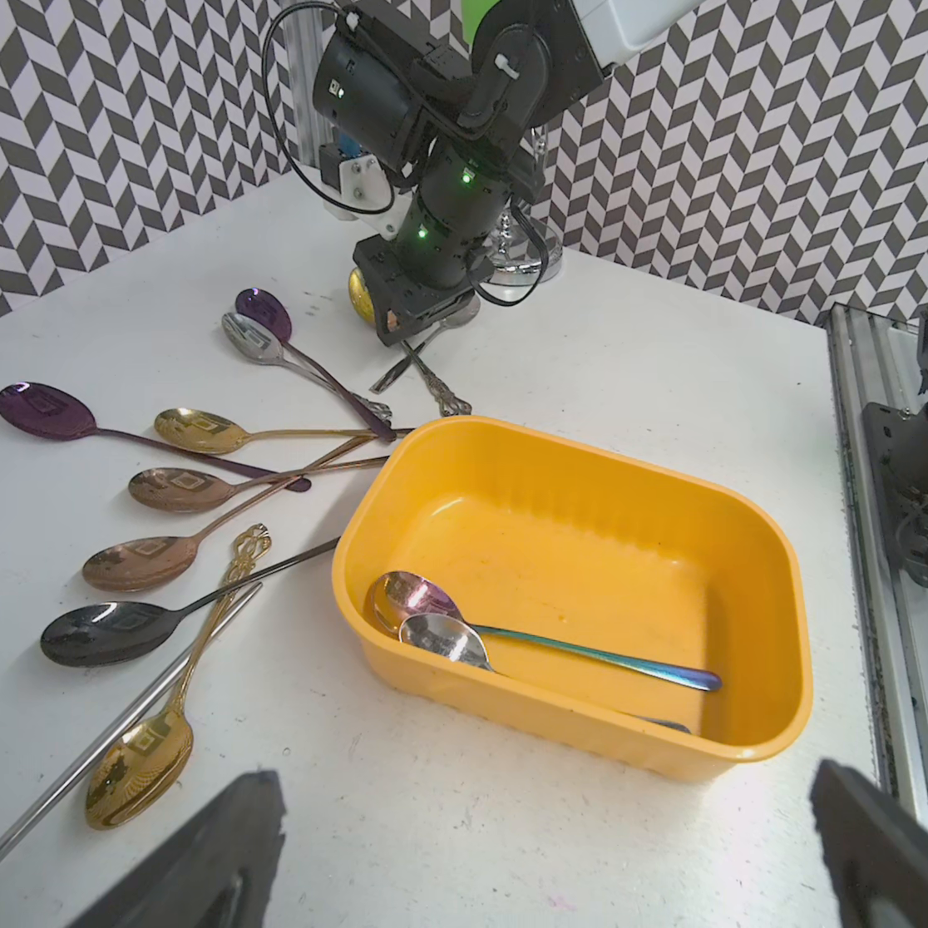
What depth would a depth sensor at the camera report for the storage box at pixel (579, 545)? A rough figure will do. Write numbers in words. Thirty-eight centimetres.
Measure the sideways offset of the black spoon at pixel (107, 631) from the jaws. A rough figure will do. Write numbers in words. Twenty-one centimetres to the left.
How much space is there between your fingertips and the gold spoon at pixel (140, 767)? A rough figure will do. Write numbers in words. Twenty-four centimetres.
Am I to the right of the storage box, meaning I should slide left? No.
